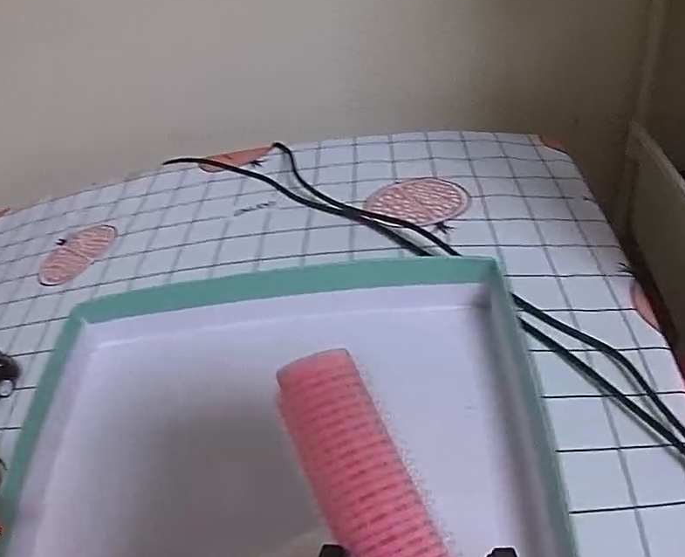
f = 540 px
* **pixel (17, 93) distance from the pink hair roller at (379, 494):** 55.8 cm
* **pixel (167, 538) distance from pixel (298, 319):** 12.9 cm
* **pixel (570, 405) distance from pixel (514, 126):** 33.4 cm
* **pixel (325, 484) distance from pixel (585, 105):** 46.4 cm
* **additional distance pixel (17, 93) beyond the pink hair roller at (379, 494):** 35.4 cm
* **pixel (167, 538) z distance from camera:** 19.3 cm
